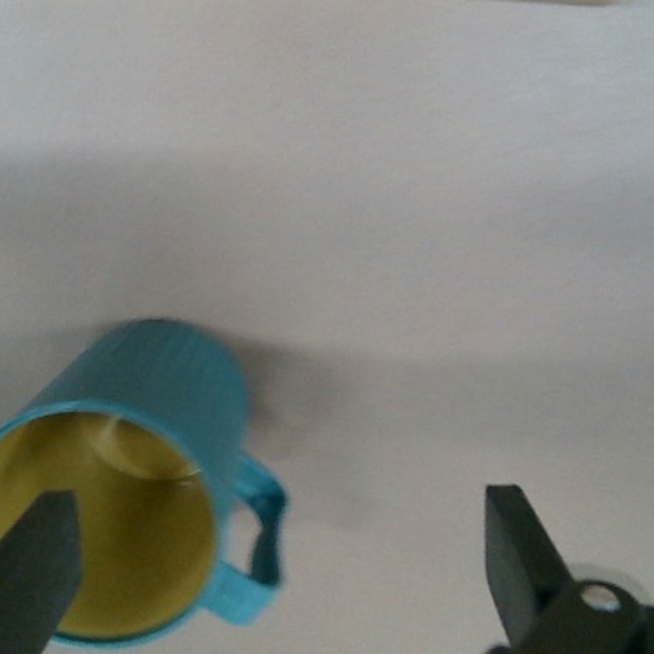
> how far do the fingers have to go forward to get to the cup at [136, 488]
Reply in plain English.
The approach-axis offset between the TCP and the cup at [136, 488] is 11.9 centimetres.
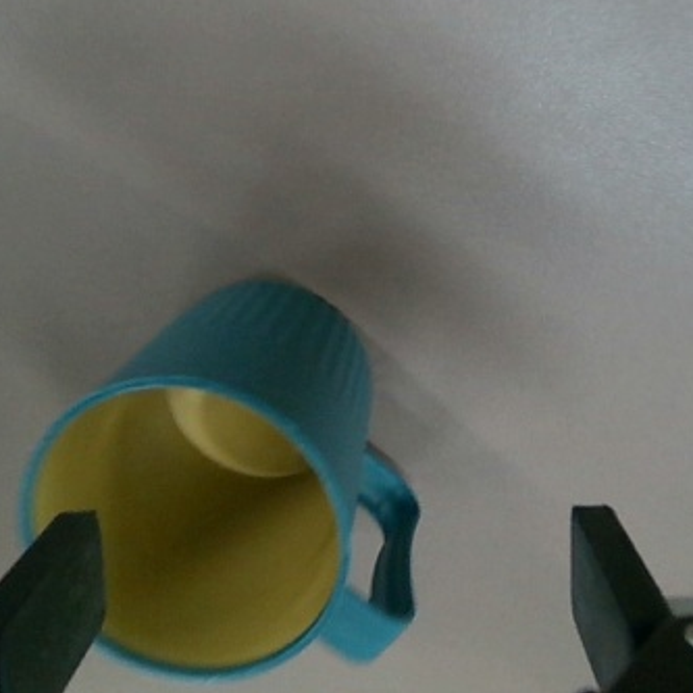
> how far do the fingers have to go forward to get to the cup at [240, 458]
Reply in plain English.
The approach-axis offset between the TCP and the cup at [240, 458] is 11.6 centimetres.
